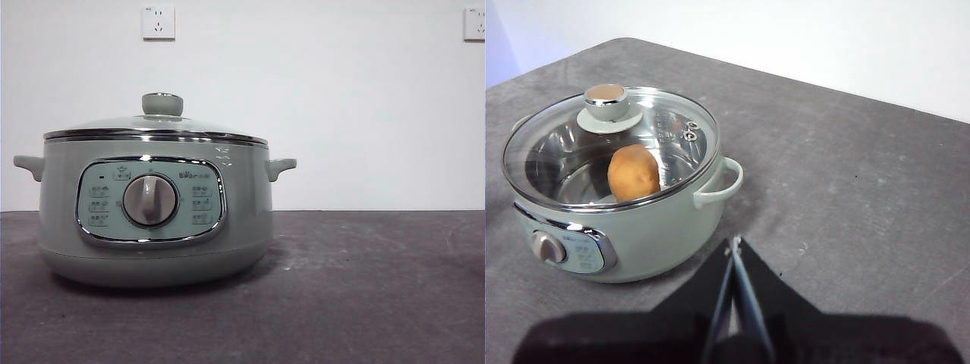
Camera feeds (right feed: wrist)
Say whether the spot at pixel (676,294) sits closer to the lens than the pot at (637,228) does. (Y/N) Y
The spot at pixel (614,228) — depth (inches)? 13.0 in
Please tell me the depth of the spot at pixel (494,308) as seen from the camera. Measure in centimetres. 38.1 cm
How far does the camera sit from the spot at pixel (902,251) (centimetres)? 45.4 cm
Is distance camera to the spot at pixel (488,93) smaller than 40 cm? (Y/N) N
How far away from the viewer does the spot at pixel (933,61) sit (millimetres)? 675 mm
